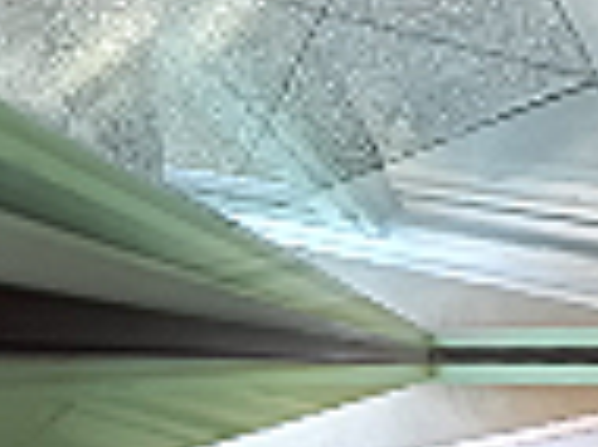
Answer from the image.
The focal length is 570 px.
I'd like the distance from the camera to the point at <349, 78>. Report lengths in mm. The camera is 972mm from the point at <349, 78>.
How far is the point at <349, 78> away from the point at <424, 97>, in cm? Around 12.9cm, point to point.
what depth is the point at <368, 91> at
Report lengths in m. Close to 0.975m.
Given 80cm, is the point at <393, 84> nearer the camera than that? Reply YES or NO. NO
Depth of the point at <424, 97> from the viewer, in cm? About 97.0cm.
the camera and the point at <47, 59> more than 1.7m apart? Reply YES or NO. NO
